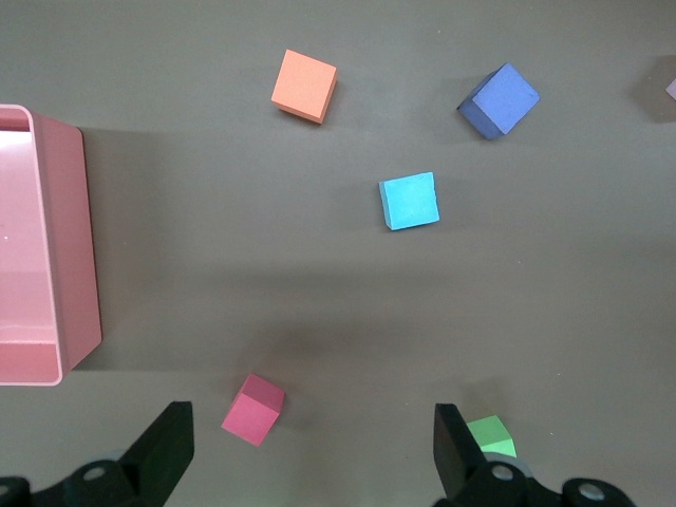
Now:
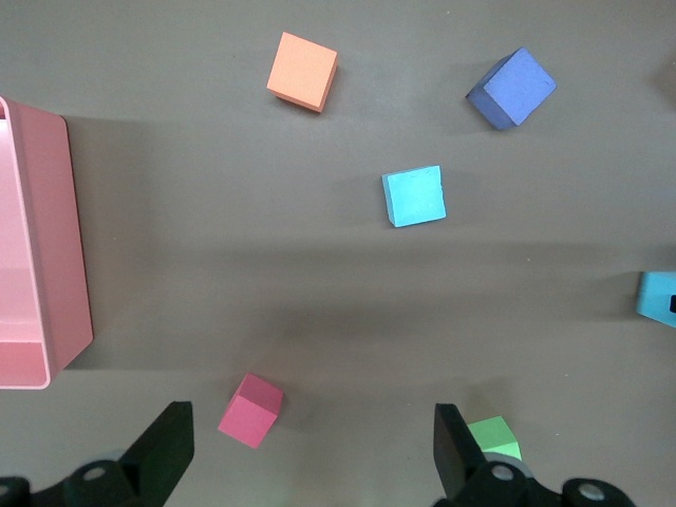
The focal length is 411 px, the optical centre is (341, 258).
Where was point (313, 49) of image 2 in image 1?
[314, 64]
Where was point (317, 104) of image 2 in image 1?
[318, 115]
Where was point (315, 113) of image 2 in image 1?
[316, 124]
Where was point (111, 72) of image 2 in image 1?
[125, 87]
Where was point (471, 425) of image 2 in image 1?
[469, 424]
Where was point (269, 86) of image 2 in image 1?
[274, 99]
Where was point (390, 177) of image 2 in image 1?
[386, 184]
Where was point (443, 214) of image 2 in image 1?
[436, 218]
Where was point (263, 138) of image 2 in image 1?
[267, 148]
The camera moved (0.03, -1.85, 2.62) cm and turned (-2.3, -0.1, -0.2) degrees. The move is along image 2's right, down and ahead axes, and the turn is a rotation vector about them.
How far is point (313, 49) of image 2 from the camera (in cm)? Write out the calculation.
In image 1: (314, 64)
Lens distortion: small
Without the rotation = (314, 64) rotated by (2.3, 0.1, 0.2) degrees = (315, 43)
Shift in y = 43 − 49 = -6 px, too small to triangulate
Estimated depth ≈ 42.7 cm
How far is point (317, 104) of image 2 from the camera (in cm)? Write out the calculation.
In image 1: (318, 115)
Lens distortion: small
Without the rotation = (318, 115) rotated by (2.3, 0.1, 0.2) degrees = (319, 96)
Shift in y = 96 − 104 = -8 px, too small to triangulate
Estimated depth ≈ 44.0 cm
